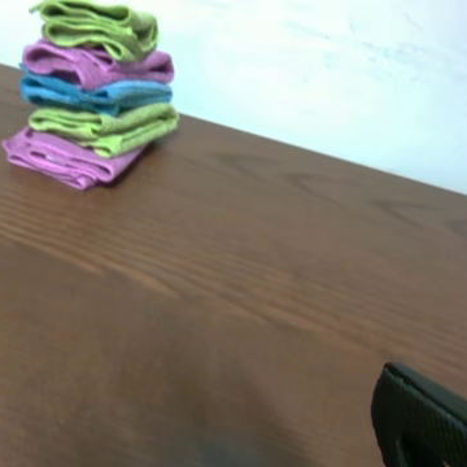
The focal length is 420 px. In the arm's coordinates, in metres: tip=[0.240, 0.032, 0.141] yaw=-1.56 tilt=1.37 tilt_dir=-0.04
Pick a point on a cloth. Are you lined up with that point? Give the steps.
Cloth: pixel (105, 134)
Going straight down, the gripper lands: below the picture
Gap right in the picture ≈ -0.049 m
Gap up in the picture ≈ 0.340 m
Picture right, in the arm's axes = (cos(yaw), sin(yaw)) = (cos(-1.56), sin(-1.56)) = (0.011, -1.000)
Picture up, in the arm's axes = (-sin(yaw), cos(yaw)) = (1.000, 0.011)
Move = gap right · picture right + gap up · picture up = -0.049 · (0.011, -1.000) + 0.340 · (1.000, 0.011) = (0.339, 0.053) m
Goal = tip + move = (0.240, 0.032) + (0.339, 0.053) = (0.579, 0.085) m
Distance to move = √(0.339² + 0.053²) = 0.343 m
Lined up (within 0.02 m)? 0.343 ≥ 0.02, so no
